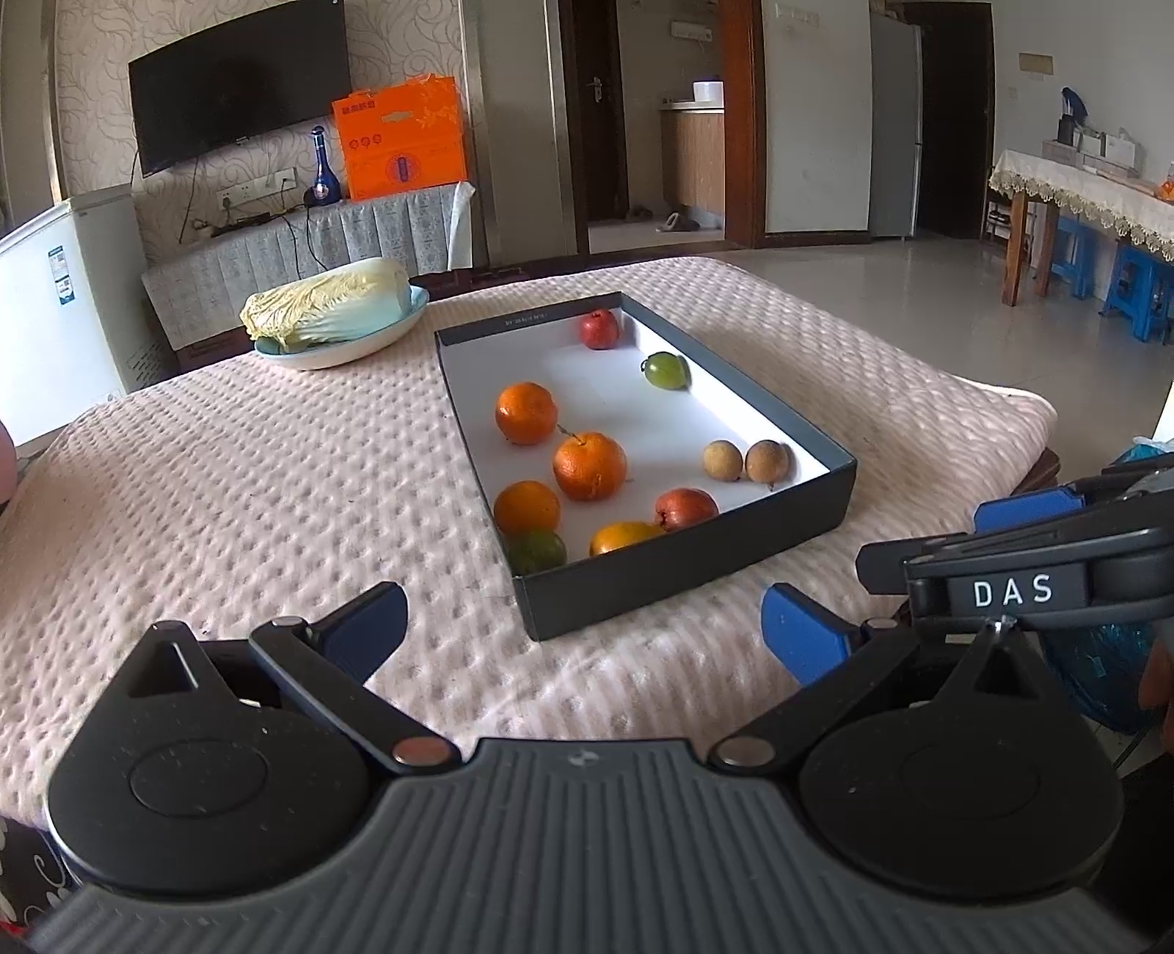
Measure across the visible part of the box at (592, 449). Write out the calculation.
Physical size ~ 18.1 cm
Edge pixels: (478, 491), (763, 388)
Apparent size = sqrt((763 - 478)**2 + (491 - 388)**2) = 303 px
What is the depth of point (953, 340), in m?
1.702
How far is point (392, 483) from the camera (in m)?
0.337
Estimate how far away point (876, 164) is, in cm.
254.2
